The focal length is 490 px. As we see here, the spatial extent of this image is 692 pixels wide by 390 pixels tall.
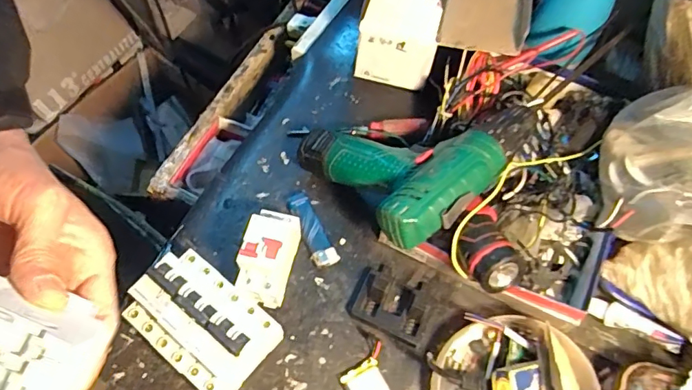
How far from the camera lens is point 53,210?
0.267 meters

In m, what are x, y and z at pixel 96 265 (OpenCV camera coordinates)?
(-0.152, 0.043, 0.299)

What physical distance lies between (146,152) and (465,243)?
1.020 m

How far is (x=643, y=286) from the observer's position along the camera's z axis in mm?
438

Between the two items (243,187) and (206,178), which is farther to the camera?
(206,178)

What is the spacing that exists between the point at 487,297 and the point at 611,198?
14.3 cm

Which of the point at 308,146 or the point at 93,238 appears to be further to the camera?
the point at 308,146

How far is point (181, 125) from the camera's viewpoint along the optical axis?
121.9 cm

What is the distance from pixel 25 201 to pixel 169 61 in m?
0.995

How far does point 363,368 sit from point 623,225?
0.840 ft

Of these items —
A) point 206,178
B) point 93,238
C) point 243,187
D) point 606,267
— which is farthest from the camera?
point 206,178

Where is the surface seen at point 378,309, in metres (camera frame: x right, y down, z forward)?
(0.030, 0.106, 0.461)

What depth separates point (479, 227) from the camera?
0.420 m

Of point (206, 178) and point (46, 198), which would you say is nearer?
point (46, 198)

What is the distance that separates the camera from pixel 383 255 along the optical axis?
0.490 metres

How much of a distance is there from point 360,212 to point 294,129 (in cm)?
12.8

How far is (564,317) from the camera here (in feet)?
1.437

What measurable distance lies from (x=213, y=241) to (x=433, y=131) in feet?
0.817

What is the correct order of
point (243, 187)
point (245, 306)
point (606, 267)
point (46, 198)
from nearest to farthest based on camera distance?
point (46, 198) → point (245, 306) → point (606, 267) → point (243, 187)

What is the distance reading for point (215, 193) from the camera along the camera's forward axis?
0.520 m

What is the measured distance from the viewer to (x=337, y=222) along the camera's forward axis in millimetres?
504

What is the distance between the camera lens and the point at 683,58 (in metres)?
0.489

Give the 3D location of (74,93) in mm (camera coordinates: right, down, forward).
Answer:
(-624, -233, 1134)
